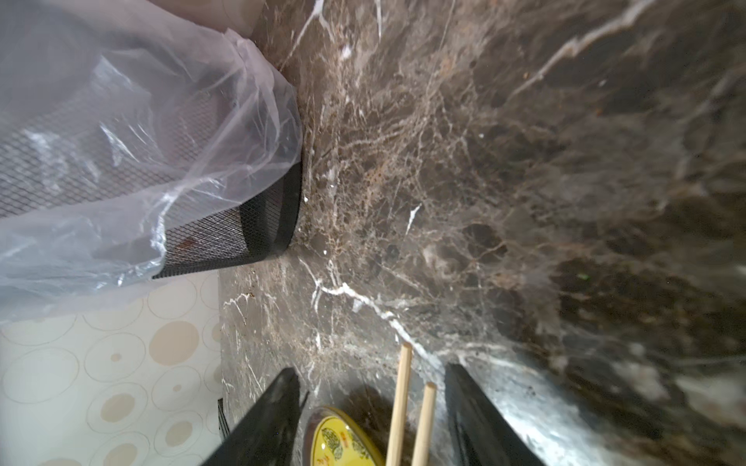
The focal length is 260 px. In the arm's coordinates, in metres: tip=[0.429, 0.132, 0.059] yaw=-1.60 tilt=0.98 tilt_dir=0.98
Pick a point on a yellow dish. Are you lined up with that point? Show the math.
Yellow dish: at (339, 444)
Going straight down, the gripper lands at: (450, 346)
Gap right in the picture ~ -0.086 m
Gap up in the picture ~ -0.093 m
Picture right, in the arm's axes = (cos(yaw), sin(yaw)) = (cos(-1.60), sin(-1.60)) = (-0.029, -1.000)
Picture up, in the arm's axes = (-sin(yaw), cos(yaw)) = (1.000, -0.029)
Move = gap right * picture right + gap up * picture up = -0.086 * (-0.029, -1.000) + (-0.093) * (1.000, -0.029) = (-0.091, 0.089) m
New position = tip + move = (0.429, 0.132) + (-0.091, 0.089) = (0.338, 0.221) m
Distance to move = sqrt((-0.091)**2 + 0.089**2) = 0.127 m
Lined up (within 0.02 m)? 0.127 >= 0.02, so no
